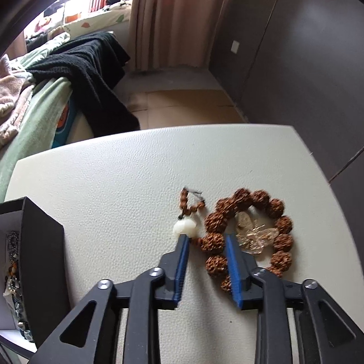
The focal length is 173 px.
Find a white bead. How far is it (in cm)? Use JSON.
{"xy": [184, 226], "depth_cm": 13.1}
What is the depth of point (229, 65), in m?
0.949
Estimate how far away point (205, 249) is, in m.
0.125
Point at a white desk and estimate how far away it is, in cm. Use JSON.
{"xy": [115, 179], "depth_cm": 15.0}
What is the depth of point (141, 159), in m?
0.165
